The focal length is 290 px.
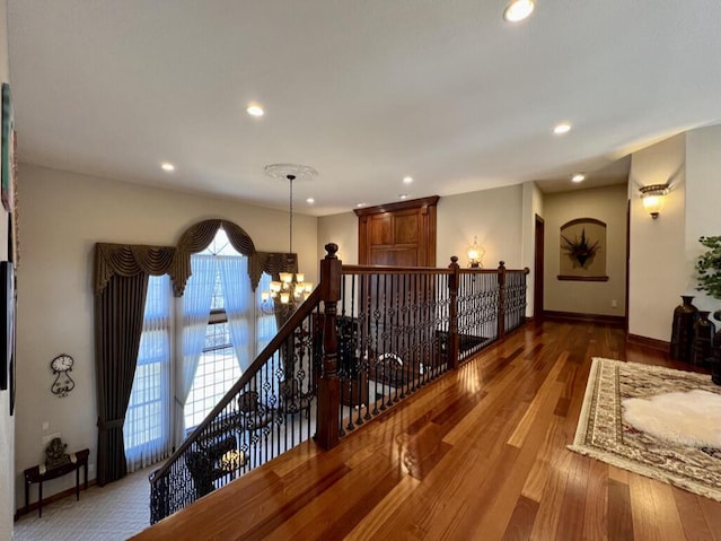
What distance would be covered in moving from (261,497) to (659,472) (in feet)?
6.52

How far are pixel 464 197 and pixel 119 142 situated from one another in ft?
18.0

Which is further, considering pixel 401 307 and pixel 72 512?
pixel 72 512

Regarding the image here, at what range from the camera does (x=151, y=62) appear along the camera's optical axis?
204 cm

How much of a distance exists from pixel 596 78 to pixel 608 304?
4.89 m

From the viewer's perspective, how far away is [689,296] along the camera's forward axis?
3235 millimetres

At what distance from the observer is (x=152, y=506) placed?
3511 mm

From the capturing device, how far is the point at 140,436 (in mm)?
5215

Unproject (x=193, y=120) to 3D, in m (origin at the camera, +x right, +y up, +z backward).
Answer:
(-1.66, 1.49, -2.85)

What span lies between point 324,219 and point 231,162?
14.2ft

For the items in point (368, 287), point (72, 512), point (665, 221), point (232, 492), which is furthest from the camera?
point (72, 512)

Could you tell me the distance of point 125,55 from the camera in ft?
6.48

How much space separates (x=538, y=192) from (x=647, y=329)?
114 inches

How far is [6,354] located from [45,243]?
4754 millimetres

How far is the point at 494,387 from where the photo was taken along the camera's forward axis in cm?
253

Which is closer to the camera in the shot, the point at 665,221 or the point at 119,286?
the point at 665,221

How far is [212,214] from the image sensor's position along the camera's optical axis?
240 inches

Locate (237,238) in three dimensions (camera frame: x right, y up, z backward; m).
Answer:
(-2.73, 0.70, -6.38)

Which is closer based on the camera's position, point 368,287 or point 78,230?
point 368,287

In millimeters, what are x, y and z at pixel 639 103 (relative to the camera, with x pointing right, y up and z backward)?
(2493, 1495, -2581)

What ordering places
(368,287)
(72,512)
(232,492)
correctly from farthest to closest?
(72,512) > (368,287) > (232,492)

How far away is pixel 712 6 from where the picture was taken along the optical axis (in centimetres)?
161

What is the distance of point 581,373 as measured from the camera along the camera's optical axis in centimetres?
284
